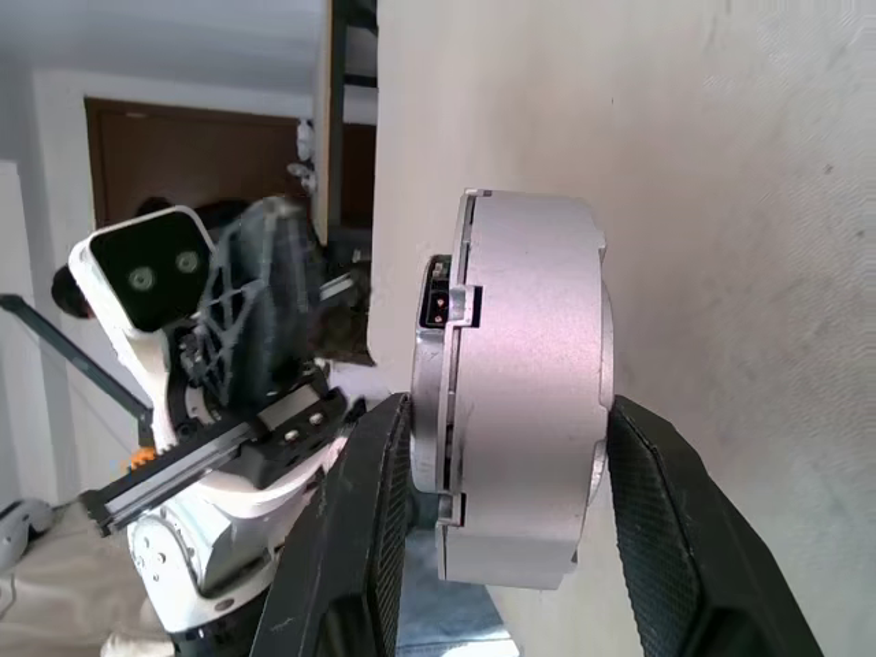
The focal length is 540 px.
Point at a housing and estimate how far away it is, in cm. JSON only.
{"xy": [527, 385], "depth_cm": 8.5}
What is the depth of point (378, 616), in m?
0.061
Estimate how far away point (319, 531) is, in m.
0.067
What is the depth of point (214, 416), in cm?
15.4
